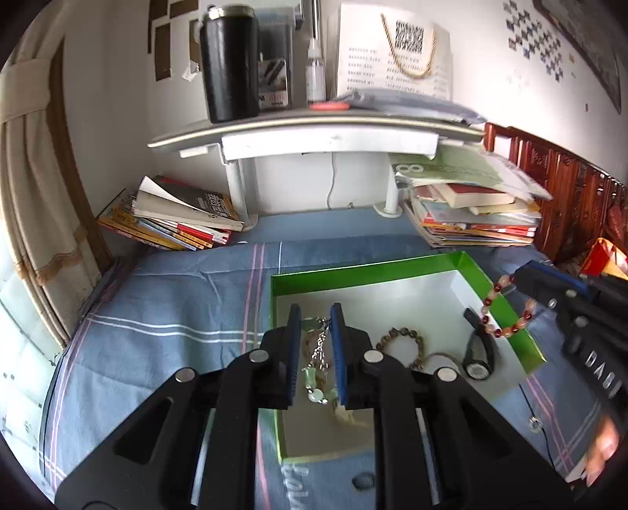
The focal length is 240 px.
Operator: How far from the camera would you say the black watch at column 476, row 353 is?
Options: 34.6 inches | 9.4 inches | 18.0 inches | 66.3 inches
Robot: 9.4 inches
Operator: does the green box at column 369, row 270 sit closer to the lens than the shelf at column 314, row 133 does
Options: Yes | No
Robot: No
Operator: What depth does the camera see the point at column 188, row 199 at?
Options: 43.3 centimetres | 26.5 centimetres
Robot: 43.3 centimetres
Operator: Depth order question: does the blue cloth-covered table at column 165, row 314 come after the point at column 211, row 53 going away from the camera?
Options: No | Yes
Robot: Yes
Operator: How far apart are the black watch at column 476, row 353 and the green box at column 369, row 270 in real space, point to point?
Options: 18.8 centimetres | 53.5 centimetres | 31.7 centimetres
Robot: 18.8 centimetres
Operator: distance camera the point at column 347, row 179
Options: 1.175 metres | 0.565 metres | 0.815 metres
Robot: 0.565 metres
